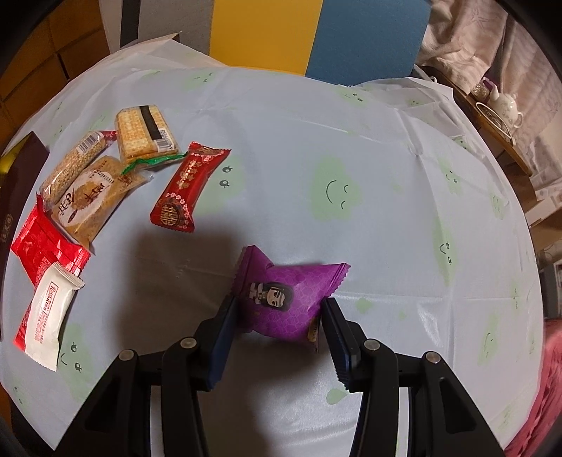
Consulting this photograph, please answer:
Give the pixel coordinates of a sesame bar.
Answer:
(75, 165)

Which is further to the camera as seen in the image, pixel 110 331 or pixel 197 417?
pixel 110 331

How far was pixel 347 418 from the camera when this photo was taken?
10.1 cm

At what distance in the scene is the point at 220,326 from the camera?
8.5 centimetres

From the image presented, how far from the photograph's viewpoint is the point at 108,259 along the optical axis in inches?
4.78

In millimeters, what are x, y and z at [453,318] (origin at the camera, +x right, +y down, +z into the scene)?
(154, 64, 133)

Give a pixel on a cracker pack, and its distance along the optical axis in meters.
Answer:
[144, 135], 0.140 meters

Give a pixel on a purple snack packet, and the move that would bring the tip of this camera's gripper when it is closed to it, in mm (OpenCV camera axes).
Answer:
(284, 299), offset (2, -10, -24)

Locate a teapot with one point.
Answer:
(506, 105)

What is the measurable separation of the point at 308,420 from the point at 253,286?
0.093 metres

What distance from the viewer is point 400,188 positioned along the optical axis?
0.579ft

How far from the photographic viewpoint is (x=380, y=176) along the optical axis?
17.8cm

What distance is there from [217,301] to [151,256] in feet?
0.184

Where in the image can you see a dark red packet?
(187,186)

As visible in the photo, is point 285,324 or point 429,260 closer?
point 285,324

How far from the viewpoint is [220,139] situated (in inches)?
6.80

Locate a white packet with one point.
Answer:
(48, 316)

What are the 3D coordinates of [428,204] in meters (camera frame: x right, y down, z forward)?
(0.151, -0.041, 0.175)

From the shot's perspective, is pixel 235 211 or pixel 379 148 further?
pixel 379 148

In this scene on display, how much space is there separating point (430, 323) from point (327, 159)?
0.164 m

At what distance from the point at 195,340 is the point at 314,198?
0.127 meters

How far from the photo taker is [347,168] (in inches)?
6.92

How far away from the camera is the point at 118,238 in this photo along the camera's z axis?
0.420 ft
